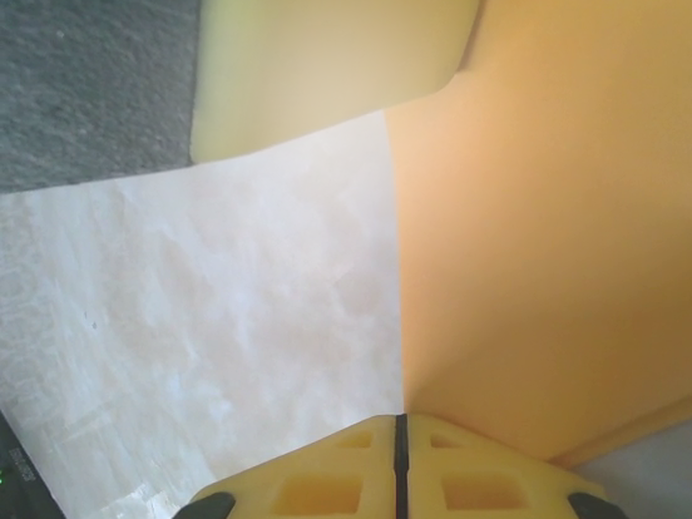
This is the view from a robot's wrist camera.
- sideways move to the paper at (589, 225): 2.4 cm right
